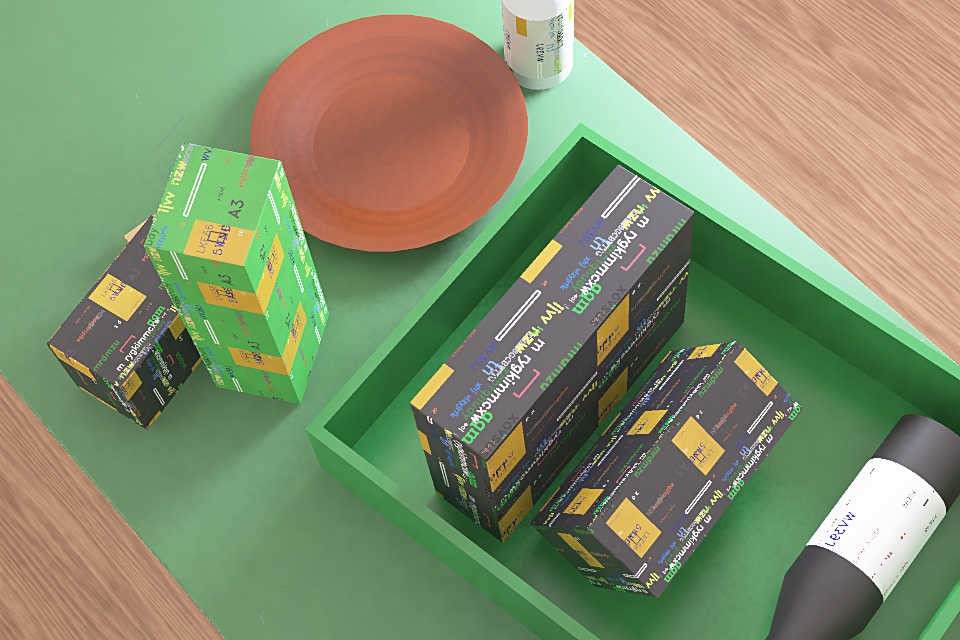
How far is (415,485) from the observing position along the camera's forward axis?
1.08 meters

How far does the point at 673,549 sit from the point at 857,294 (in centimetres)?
27.9

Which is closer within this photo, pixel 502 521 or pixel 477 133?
pixel 502 521

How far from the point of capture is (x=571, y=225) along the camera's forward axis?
38.66 inches

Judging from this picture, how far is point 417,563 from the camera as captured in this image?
3.465ft

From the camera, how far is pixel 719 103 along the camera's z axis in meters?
2.03

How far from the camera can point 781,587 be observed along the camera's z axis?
3.286ft

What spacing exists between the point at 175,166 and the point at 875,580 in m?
0.51

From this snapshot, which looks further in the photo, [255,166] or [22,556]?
[22,556]

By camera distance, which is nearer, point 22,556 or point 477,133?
point 477,133

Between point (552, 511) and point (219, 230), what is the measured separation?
0.934 ft

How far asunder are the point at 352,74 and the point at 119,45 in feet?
0.65

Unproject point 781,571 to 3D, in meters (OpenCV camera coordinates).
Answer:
(0.203, 0.169, 1.038)

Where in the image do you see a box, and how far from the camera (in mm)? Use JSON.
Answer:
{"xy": [667, 468], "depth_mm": 965}

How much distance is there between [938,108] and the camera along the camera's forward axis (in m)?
2.01

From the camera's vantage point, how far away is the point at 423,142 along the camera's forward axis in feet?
3.92

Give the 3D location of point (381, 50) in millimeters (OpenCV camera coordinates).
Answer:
(-78, -214, 1225)

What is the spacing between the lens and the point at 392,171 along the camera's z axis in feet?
3.89
